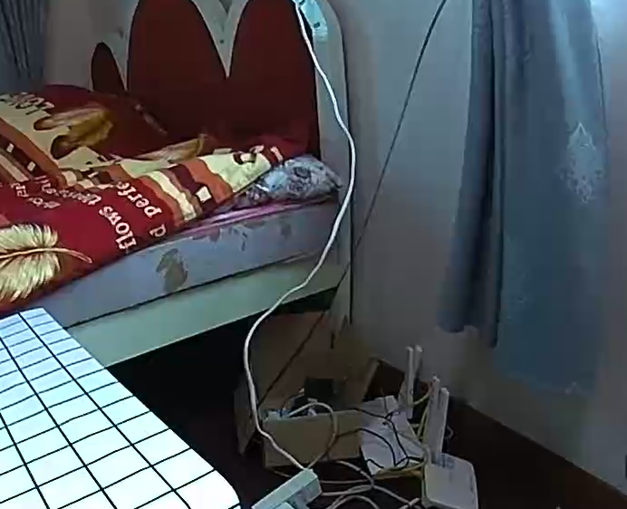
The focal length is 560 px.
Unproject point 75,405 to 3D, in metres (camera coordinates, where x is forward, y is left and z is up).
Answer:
(0.502, 0.237, -0.148)

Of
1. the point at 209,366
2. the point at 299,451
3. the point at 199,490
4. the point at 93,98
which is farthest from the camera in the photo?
the point at 93,98

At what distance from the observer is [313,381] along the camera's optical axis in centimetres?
127.9

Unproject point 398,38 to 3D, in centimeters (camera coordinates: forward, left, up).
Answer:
(107.5, -18.9, 44.6)

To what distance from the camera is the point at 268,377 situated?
1.26 metres

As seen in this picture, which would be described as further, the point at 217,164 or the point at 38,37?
the point at 38,37

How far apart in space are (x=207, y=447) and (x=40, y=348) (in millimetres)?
590

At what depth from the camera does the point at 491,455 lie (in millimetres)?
1076

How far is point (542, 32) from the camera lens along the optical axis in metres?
0.69

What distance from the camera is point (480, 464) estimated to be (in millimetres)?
1070

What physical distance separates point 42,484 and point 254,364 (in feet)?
2.86

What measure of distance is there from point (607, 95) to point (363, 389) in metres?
0.72

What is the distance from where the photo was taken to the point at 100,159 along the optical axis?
150.8 cm

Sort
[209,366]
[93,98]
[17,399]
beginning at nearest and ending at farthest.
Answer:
[17,399] < [209,366] < [93,98]

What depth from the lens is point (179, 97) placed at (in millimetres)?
1624

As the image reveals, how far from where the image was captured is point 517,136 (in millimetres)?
770

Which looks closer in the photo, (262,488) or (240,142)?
(262,488)

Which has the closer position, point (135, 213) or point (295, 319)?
point (135, 213)

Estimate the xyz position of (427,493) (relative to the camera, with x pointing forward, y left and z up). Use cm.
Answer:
(91.3, -21.8, -41.0)

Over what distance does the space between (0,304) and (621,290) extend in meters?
1.00

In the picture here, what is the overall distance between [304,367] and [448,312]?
469 millimetres

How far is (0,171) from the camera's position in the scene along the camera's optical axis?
58.52 inches

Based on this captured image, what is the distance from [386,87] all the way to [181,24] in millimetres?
749
